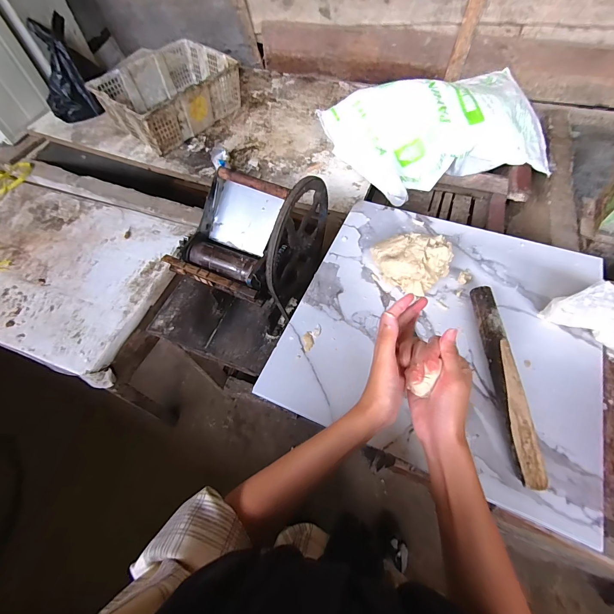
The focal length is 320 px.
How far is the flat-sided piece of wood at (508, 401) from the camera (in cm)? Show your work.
Opposite edges: (479, 286), (537, 490)
True size: about 32.4 cm
Size in the image = sqrt((537 - 479)^2 + (490 - 286)^2) = 212 px
Distance = focal length * true size / size in the image = 320 * 32.4 / 212 = 48.9 cm
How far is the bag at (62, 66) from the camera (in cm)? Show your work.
Opposite edges: (54, 10), (82, 120)
True size: about 44.5 cm
Size in the image = sqrt((82 - 54)^2 + (120 - 10)^2) = 114 px
Distance = focal length * true size / size in the image = 320 * 44.5 / 114 = 124.9 cm
